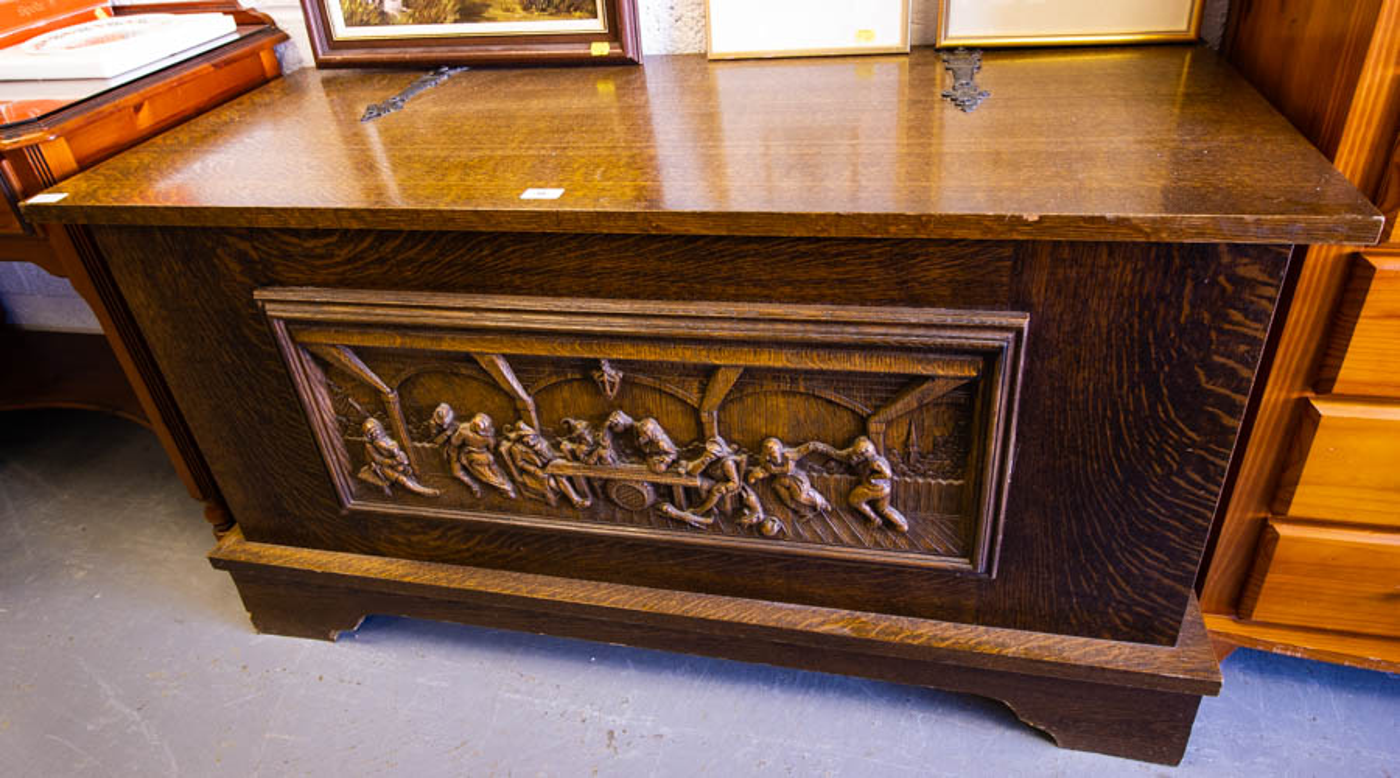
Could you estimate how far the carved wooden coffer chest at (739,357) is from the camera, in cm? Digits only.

87.5

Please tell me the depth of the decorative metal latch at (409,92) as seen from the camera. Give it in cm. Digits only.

109.7

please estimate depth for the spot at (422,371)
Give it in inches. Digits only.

38.2

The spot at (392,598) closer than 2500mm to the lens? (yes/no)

Yes

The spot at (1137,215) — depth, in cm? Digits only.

72.7

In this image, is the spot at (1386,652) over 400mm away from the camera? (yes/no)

Yes

